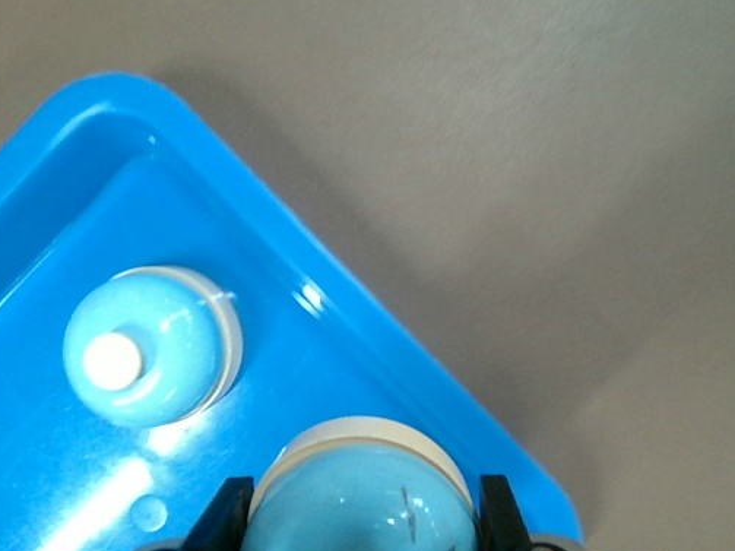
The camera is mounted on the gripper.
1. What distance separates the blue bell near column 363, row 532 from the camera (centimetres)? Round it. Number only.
12
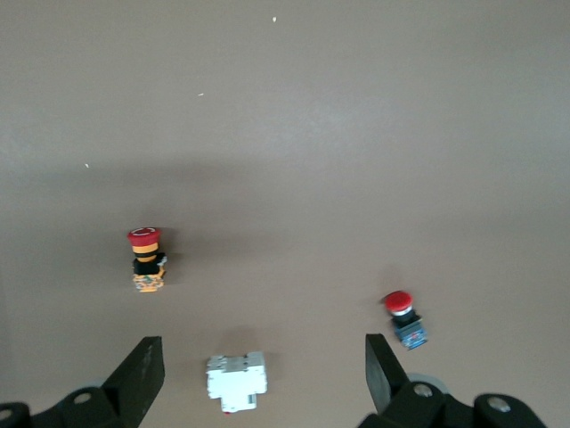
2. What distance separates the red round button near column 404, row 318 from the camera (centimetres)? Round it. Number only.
48
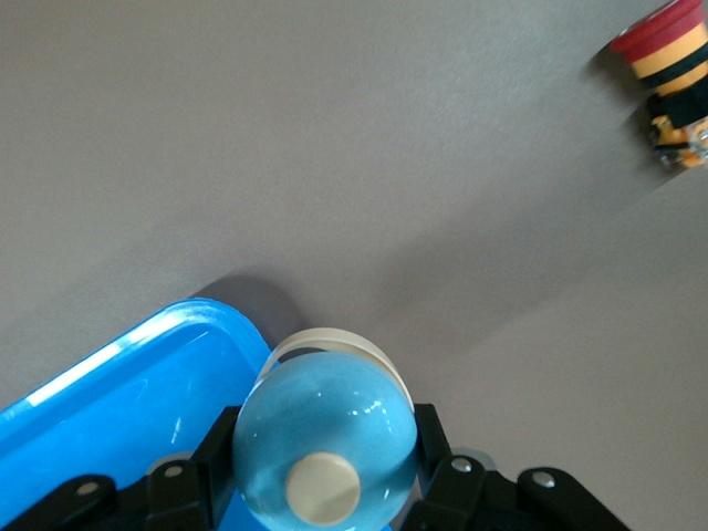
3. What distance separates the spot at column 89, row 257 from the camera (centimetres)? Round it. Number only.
25
